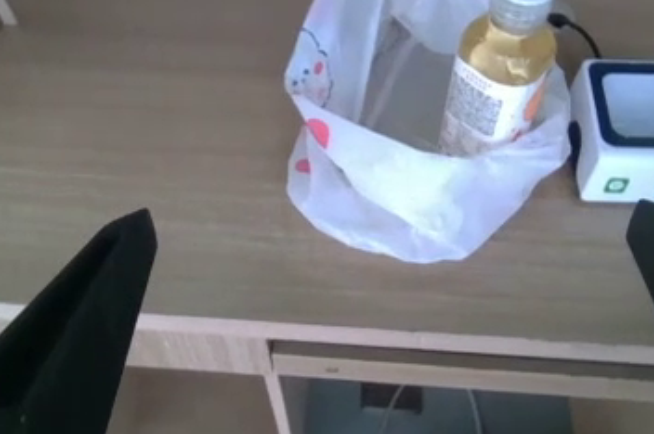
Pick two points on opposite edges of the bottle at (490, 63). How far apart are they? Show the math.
Actual size ≈ 6.2 cm
Endpoints: (457, 53), (544, 79)
Size in pixels = √((544 − 457)² + (79 − 53)²) = 91 px
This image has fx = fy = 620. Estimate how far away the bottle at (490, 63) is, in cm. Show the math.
Distance = focal length × actual size ÷ size in pixels = 620 × 6.2 ÷ 91 = 42.2 cm
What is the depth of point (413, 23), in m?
0.61
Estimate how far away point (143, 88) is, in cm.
58.6
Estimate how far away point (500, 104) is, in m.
0.43
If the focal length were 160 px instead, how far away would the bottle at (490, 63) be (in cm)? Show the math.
Distance = focal length × actual size ÷ size in pixels = 160 × 6.2 ÷ 91 = 10.9 cm
